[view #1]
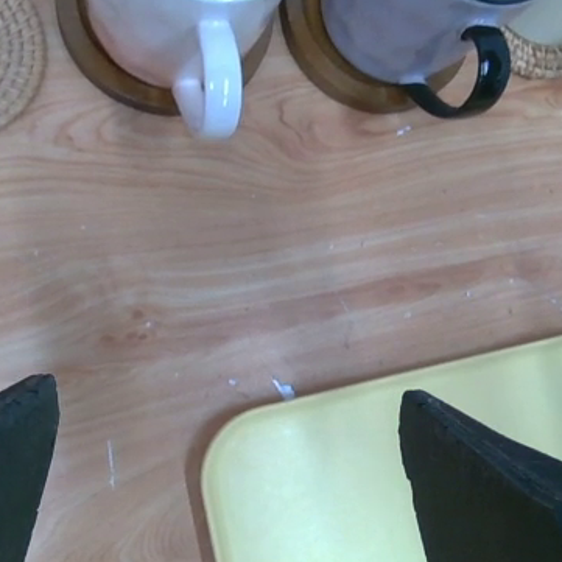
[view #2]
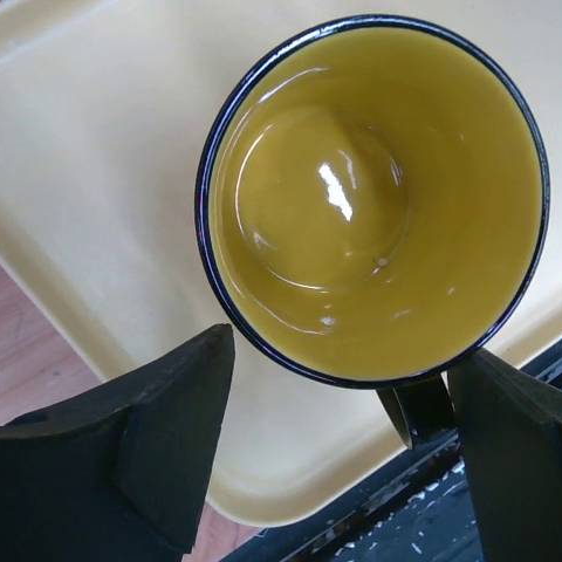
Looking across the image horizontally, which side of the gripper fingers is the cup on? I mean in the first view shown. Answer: Left.
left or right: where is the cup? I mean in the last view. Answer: Right.
